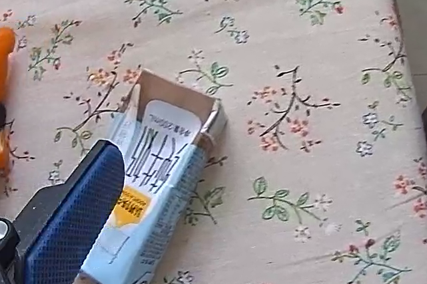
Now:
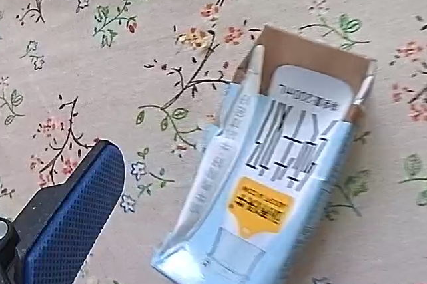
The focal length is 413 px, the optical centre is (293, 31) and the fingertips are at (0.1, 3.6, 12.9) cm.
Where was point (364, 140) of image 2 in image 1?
[221, 163]
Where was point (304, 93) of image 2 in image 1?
[166, 122]
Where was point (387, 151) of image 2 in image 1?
[239, 173]
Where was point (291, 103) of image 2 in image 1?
[157, 129]
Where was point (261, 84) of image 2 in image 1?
[137, 114]
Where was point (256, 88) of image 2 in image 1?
[134, 116]
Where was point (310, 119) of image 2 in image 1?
[170, 141]
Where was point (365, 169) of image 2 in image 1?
[221, 186]
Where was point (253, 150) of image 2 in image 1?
[130, 163]
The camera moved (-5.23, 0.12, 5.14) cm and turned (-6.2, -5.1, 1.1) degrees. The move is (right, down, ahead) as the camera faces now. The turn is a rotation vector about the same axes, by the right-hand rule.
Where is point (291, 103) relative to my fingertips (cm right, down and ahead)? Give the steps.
Match in image 1: (157, 129)
Lens distortion: too large to triangulate
Estimated depth ~ 16.7 cm
Right of the camera = (x - centre x) * depth / focal length = (291 - 293) * 16.7 / 413 = -0.1 cm
Down from the camera = (y - centre y) * depth / focal length = (103 - 31) * 16.7 / 413 = 2.9 cm
Offset = (right, down, depth) - fingertips = (-0.1, 2.9, 16.7) - (0.1, 3.6, 12.9) = (-0.2, -0.7, 3.8) cm
Between the fingers? no
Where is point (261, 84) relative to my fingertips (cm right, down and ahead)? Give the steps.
Match in image 1: (137, 114)
Lens distortion: too large to triangulate
Estimated depth ~ 17.2 cm
Right of the camera = (x - centre x) * depth / focal length = (261 - 293) * 17.2 / 413 = -1.3 cm
Down from the camera = (y - centre y) * depth / focal length = (84 - 31) * 17.2 / 413 = 2.2 cm
Offset = (right, down, depth) - fingertips = (-1.3, 2.2, 17.2) - (0.1, 3.6, 12.9) = (-1.4, -1.4, 4.3) cm
Between the fingers? no
